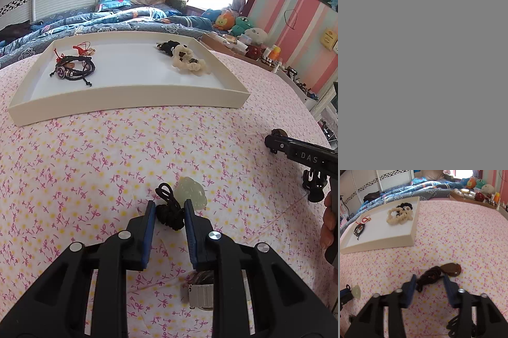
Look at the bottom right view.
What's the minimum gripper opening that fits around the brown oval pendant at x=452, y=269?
2.3 centimetres.
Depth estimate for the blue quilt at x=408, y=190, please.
87.0 centimetres.
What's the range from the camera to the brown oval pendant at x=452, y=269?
12.5 centimetres.
